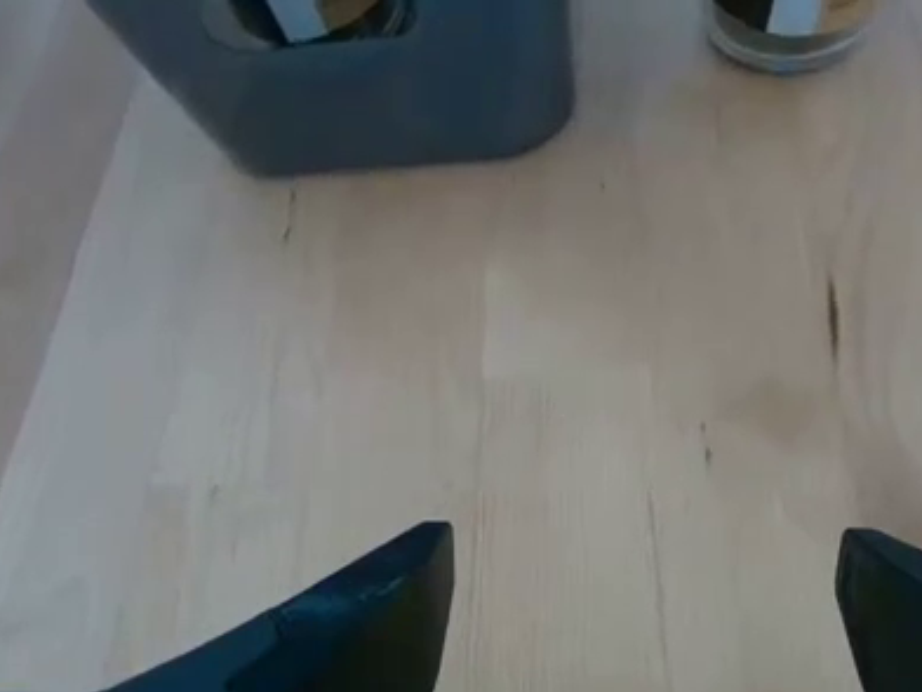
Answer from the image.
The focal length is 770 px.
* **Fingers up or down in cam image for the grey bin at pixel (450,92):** Up
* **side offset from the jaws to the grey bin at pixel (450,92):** 0.043 meters to the left
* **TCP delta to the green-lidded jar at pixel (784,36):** 0.056 meters to the right, 0.090 meters up and 0.160 meters forward
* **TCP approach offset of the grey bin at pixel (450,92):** 0.138 meters
